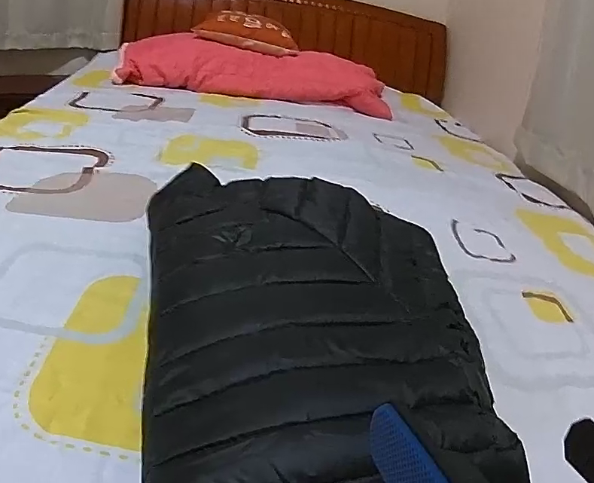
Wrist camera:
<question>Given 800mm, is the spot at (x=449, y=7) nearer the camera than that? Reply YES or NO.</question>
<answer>NO.</answer>
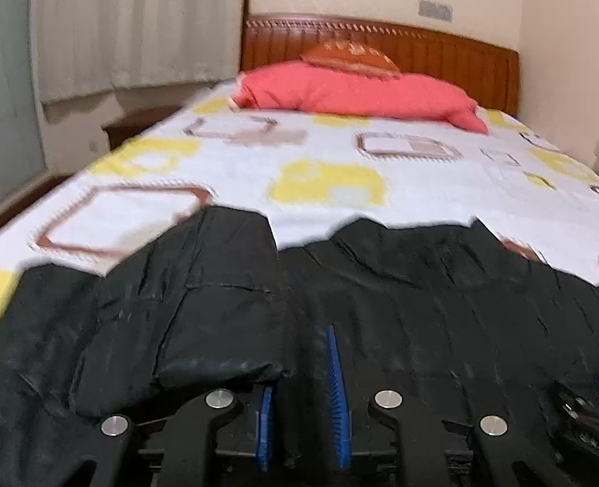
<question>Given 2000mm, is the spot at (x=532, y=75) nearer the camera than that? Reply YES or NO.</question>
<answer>YES.</answer>
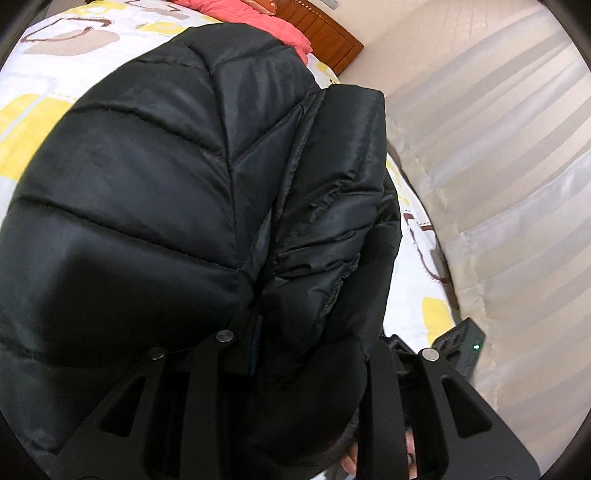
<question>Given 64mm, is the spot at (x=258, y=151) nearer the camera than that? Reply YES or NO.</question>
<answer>NO.</answer>
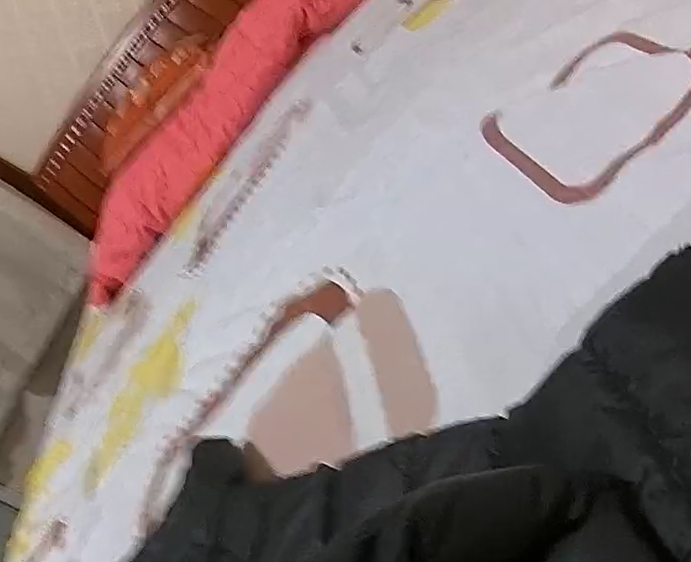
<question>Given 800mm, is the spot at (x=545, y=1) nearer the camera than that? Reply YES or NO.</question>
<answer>YES.</answer>
